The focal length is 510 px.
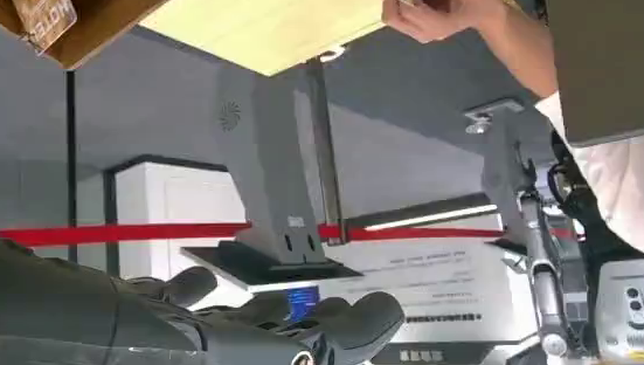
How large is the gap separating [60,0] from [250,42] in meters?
0.335

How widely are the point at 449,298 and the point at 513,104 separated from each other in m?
4.338

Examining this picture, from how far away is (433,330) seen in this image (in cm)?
714.4

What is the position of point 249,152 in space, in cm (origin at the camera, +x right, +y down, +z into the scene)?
(-21.6, -8.7, 147.5)

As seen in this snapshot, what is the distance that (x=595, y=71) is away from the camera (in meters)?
0.271

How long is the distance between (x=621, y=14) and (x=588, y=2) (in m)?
0.021

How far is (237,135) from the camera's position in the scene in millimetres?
1521

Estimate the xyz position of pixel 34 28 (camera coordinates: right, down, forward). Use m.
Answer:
(-0.178, -0.095, 0.298)

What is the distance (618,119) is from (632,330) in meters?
1.797

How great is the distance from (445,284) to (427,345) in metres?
0.881

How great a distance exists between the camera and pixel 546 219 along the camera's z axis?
202.0 cm

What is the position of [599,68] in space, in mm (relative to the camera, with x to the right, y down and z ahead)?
(141, -59, 271)

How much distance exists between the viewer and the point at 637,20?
0.270 m

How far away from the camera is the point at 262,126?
149.9 cm

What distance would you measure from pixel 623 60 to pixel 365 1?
336 mm

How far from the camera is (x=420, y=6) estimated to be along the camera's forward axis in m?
0.496

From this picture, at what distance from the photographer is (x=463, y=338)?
273.07 inches

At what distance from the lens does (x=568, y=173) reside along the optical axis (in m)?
1.969
